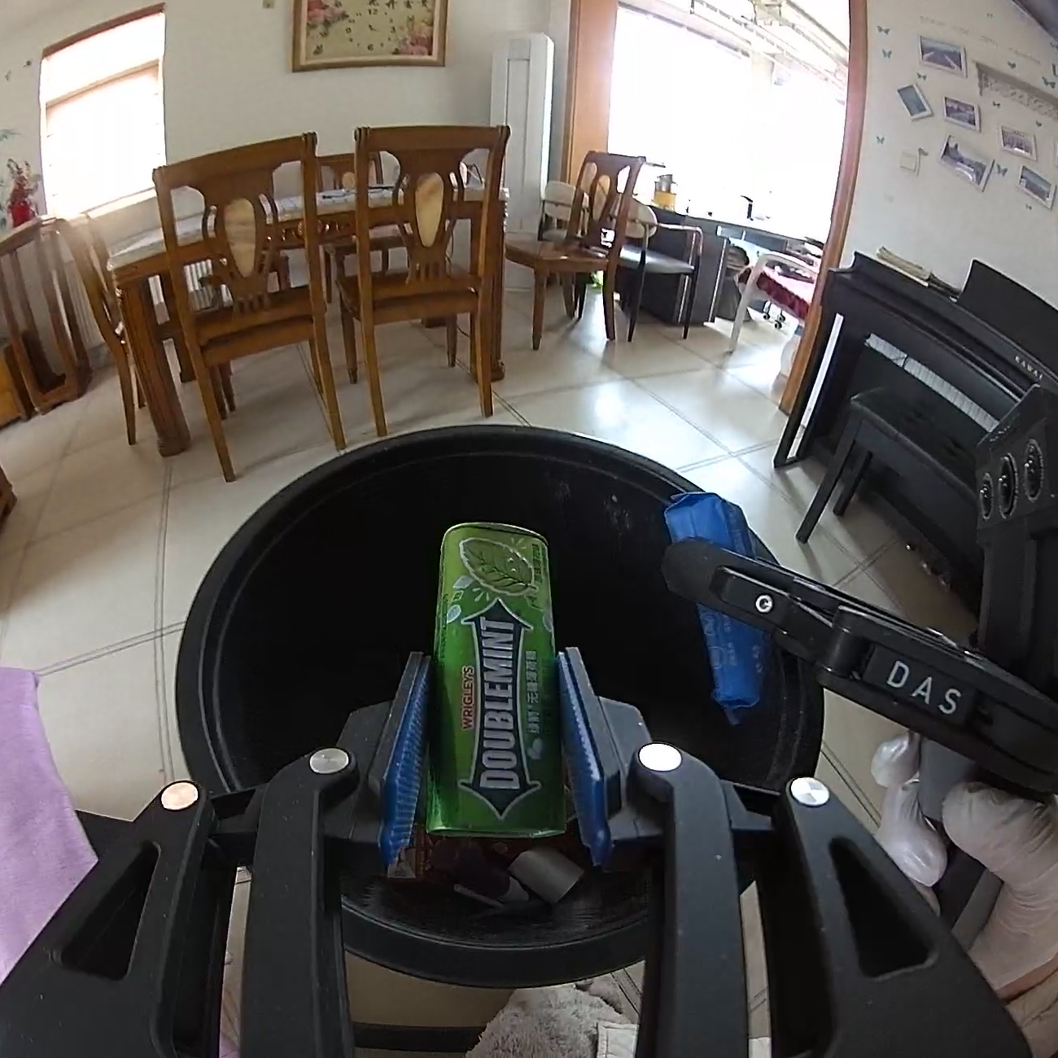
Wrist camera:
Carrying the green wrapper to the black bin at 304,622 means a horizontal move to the left in the frame.
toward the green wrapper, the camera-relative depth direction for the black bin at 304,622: closer
